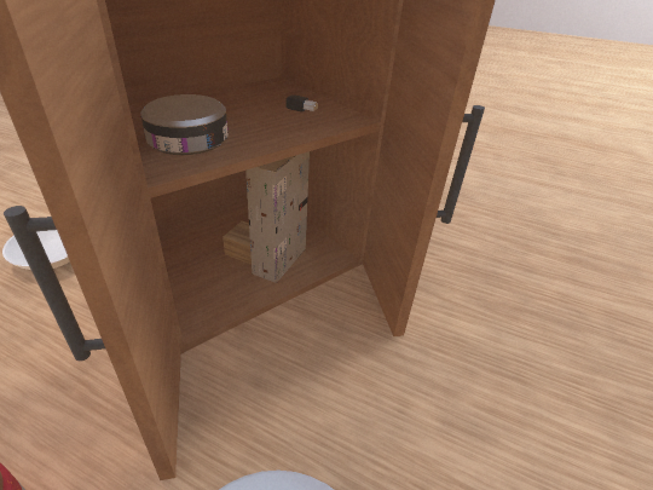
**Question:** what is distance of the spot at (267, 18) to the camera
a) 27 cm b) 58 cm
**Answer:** b

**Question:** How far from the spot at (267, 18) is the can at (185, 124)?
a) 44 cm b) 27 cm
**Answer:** b

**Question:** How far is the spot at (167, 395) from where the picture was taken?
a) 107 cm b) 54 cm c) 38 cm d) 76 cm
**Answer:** c

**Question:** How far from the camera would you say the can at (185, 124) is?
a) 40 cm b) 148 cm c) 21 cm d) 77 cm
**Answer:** a

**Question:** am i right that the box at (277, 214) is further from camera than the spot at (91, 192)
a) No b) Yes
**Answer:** b

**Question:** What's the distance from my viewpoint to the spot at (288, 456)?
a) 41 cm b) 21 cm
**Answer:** a

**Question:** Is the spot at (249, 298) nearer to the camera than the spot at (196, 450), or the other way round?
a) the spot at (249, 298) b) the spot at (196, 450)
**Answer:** b

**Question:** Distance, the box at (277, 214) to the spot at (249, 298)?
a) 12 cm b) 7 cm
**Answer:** a

